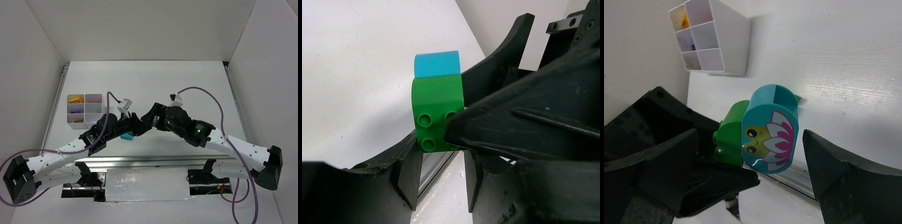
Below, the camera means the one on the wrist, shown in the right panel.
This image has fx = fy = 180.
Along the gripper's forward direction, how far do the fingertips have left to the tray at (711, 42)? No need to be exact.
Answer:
36 centimeters
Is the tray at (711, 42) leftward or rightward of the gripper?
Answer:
left
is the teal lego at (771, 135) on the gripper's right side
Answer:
yep
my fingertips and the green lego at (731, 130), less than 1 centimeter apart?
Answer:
nope
